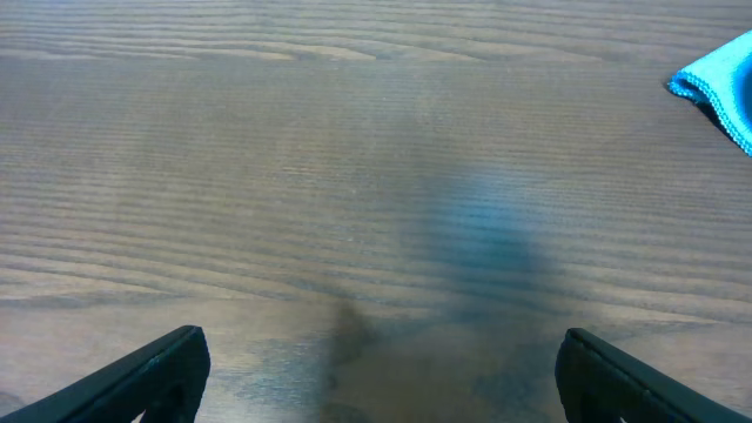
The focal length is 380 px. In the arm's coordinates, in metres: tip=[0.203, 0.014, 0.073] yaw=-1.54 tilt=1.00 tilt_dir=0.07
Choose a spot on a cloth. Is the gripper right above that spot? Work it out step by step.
Cloth: at (713, 81)
Going straight down, the gripper lands at: (385, 387)
Gap right in the picture ≈ 0.195 m
Gap up in the picture ≈ 0.164 m
Picture right, in the arm's axes = (cos(yaw), sin(yaw)) = (cos(-1.54), sin(-1.54)) = (0.031, -1.000)
Picture up, in the arm's axes = (-sin(yaw), cos(yaw)) = (1.000, 0.031)
Move = gap right × picture right + gap up × picture up = 0.195 × (0.031, -1.000) + 0.164 × (1.000, 0.031) = (0.170, -0.190) m
Goal = tip + move = (0.203, 0.014) + (0.170, -0.190) = (0.373, -0.176) m
Length of the move = √(0.170² + (-0.190)²) = 0.255 m
Lined up (within 0.02 m)? 0.255 ≥ 0.02, so no
